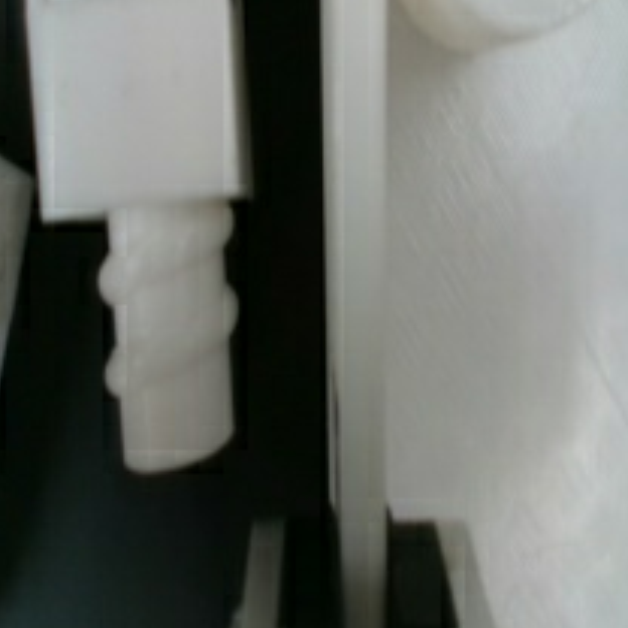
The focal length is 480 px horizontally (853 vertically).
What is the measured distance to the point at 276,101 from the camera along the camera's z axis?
0.342 feet

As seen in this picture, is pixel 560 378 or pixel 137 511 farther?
pixel 137 511

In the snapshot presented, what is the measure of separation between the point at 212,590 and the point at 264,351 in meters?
0.033

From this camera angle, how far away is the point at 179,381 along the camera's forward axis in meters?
0.084

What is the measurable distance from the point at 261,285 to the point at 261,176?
14 mm

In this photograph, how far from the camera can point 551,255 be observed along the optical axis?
86 millimetres

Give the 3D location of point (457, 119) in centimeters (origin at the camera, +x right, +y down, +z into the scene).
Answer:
(2.5, -1.9, 8.3)

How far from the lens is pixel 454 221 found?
0.278 ft

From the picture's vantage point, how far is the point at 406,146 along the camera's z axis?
84 mm

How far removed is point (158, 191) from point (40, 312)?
46 mm

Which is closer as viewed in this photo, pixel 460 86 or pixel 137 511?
pixel 460 86

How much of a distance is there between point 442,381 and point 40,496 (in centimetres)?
8.7

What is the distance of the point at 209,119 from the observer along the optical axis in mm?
75

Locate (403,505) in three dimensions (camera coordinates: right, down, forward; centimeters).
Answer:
(1.6, 2.0, 8.8)

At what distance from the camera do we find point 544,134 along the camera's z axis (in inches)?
3.30

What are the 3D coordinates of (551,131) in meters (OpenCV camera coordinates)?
(0.042, -0.018, 0.084)

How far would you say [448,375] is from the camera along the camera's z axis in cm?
8.7

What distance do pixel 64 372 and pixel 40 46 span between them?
0.046 metres

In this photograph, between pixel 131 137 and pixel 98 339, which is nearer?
pixel 131 137

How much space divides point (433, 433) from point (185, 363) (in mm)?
45

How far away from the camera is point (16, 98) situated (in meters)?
0.102
